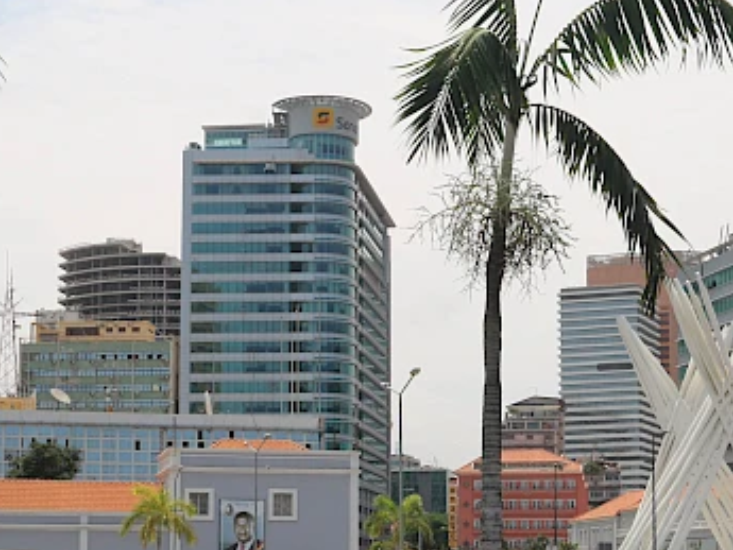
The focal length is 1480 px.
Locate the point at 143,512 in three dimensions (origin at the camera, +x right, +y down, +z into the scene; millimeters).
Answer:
(-8613, 9227, 57682)

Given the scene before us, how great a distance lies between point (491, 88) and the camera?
15.5 meters

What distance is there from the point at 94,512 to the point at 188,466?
165 inches

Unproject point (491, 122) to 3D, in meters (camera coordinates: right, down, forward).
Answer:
(1.37, -1.67, 16.22)

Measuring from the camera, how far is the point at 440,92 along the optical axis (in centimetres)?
1584

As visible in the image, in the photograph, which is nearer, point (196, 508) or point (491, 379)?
point (491, 379)

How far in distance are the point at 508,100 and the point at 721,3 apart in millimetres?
2495

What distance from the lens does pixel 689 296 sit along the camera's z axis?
74276 millimetres

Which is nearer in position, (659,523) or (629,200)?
(629,200)

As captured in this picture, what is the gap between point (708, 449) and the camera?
72.2 meters

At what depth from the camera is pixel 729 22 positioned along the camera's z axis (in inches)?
624

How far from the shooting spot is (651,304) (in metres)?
17.6

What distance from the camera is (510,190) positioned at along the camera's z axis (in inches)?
640

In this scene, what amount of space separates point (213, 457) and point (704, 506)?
29.0 metres

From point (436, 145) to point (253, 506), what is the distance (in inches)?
1814

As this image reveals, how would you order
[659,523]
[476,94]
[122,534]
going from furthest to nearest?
[659,523] > [122,534] > [476,94]

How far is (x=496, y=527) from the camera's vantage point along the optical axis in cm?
1547

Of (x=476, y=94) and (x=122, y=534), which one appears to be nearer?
(x=476, y=94)

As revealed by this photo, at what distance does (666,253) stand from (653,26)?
8.27 feet

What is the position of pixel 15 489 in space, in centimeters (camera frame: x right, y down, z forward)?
(-1429, 881, 6148)

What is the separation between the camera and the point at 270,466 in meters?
61.0

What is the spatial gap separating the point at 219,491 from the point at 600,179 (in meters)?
45.7

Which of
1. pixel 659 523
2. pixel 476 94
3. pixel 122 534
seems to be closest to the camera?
pixel 476 94
